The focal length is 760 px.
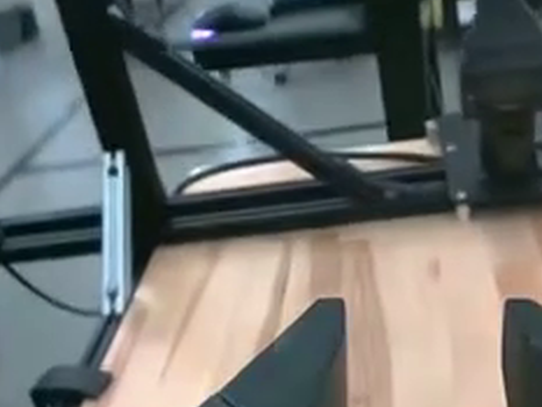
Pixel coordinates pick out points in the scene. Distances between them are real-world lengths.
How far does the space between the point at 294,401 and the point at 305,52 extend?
1.17m

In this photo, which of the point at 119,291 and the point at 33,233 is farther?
the point at 33,233

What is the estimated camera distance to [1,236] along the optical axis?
2.721ft

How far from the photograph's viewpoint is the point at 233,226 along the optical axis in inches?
29.99

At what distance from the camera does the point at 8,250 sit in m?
0.81

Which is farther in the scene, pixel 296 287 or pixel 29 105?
pixel 29 105

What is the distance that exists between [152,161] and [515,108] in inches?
13.67

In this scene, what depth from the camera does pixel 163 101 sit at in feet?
11.47

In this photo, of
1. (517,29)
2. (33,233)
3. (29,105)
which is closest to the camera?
(517,29)

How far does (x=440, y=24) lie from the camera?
1.14m

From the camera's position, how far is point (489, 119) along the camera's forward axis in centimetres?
68.4

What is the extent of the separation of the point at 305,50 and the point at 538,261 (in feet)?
2.24

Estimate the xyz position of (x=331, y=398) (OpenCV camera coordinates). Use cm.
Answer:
(0.7, 2.1, 8.1)

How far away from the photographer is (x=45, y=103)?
4.22m

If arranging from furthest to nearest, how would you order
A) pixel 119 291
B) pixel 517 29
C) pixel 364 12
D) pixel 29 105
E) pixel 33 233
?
pixel 29 105, pixel 364 12, pixel 33 233, pixel 119 291, pixel 517 29

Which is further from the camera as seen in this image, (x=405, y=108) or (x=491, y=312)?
(x=405, y=108)

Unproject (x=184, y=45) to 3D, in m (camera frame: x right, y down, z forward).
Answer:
(-0.133, -0.253, 1.228)

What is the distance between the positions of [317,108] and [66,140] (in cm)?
120.5

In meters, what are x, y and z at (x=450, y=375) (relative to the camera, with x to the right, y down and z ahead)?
(0.126, 0.121, 0.521)

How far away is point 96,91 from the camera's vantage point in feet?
2.32

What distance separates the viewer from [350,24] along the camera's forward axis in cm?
119.4

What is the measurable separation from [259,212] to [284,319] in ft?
0.55

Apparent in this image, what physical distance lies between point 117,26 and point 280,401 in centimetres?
64.3
